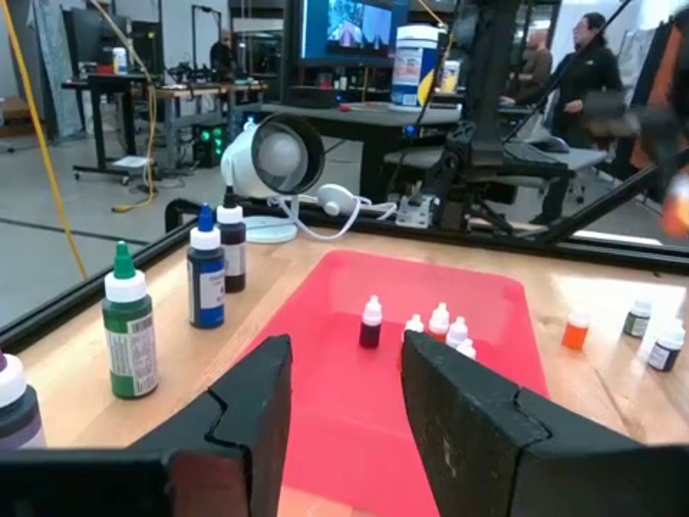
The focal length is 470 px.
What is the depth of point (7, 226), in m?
3.014
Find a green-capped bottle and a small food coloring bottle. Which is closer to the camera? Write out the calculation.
Green-capped bottle: at (128, 302), depth ~ 31.9 cm
Small food coloring bottle: at (371, 329), depth ~ 42.2 cm
Depths: 31.9 < 42.2
Closer: green-capped bottle
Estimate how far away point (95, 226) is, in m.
2.851
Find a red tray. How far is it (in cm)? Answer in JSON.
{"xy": [355, 464], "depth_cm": 26.3}
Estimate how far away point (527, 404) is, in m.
0.068
